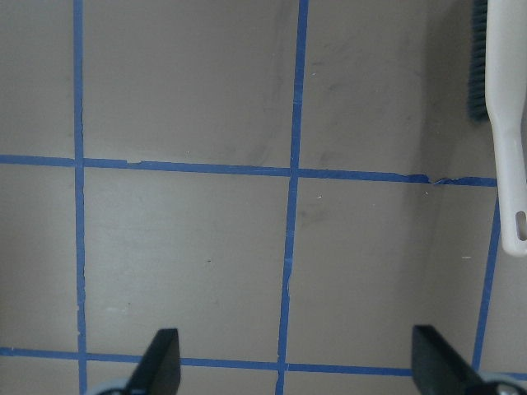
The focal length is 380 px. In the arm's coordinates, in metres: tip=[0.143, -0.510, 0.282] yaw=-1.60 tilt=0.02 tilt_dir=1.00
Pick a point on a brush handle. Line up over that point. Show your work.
Brush handle: pixel (506, 53)
Going straight down, the gripper lands at: (279, 226)
Gap right in the picture ≈ 0.216 m
Gap up in the picture ≈ 0.175 m
Picture right, in the arm's axes = (cos(yaw), sin(yaw)) = (cos(-1.60), sin(-1.60)) = (-0.029, -1.000)
Picture up, in the arm's axes = (-sin(yaw), cos(yaw)) = (1.000, -0.029)
Move = gap right · picture right + gap up · picture up = 0.216 · (-0.029, -1.000) + 0.175 · (1.000, -0.029) = (0.169, -0.221) m
Goal = tip + move = (0.143, -0.510) + (0.169, -0.221) = (0.312, -0.731) m
Length of the move = √(0.169² + (-0.221)²) = 0.278 m
Lined up to begin with (within 0.02 m)? 0.278 ≥ 0.02, so no
